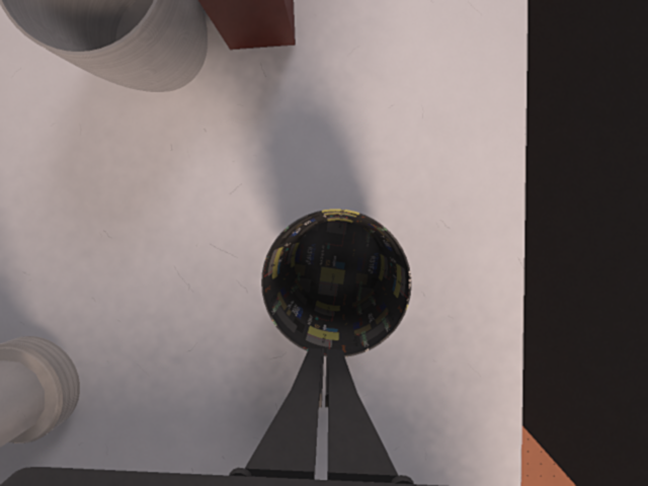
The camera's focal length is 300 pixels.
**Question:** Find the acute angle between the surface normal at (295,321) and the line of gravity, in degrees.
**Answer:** 89

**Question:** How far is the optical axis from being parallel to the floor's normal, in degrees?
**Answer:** 5

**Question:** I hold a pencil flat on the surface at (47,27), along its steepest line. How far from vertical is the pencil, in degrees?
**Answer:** 3

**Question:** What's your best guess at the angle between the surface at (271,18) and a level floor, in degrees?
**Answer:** 90

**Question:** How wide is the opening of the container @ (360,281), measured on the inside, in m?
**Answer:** 0.08

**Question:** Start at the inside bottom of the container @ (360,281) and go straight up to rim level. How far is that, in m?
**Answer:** 0.08

